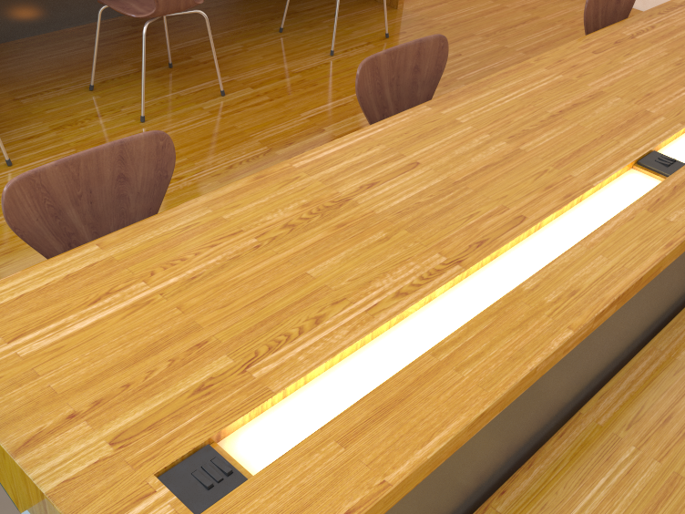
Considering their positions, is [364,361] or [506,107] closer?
[364,361]

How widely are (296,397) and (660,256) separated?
0.84 m

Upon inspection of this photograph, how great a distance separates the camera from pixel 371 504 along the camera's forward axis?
1079 mm

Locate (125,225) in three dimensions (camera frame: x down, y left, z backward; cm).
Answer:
(-7, 46, -172)

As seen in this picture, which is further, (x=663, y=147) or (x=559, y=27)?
(x=559, y=27)

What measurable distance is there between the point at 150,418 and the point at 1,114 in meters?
2.38

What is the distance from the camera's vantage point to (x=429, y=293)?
1468 mm

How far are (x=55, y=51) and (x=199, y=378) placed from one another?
2.89 metres

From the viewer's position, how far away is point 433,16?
4.50 m

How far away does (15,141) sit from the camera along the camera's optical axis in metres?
2.99

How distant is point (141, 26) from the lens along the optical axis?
4.01 m

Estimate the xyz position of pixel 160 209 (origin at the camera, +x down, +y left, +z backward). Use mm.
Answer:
(-160, 609, -2709)

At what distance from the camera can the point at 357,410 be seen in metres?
1.22

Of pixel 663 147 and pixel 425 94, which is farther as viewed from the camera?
pixel 425 94

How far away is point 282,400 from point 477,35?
3462mm

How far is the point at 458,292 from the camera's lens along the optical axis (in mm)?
1516

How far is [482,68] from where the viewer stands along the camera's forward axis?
13.0 ft

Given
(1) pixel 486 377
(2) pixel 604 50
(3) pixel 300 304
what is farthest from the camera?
(2) pixel 604 50

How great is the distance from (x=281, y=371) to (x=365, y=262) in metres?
0.34

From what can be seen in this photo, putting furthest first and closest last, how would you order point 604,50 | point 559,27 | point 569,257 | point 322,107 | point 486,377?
point 559,27
point 322,107
point 604,50
point 569,257
point 486,377

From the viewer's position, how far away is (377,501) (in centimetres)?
109

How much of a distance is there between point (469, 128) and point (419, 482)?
43.4 inches

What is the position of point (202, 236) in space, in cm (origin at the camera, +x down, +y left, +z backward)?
(-4, 27, -155)
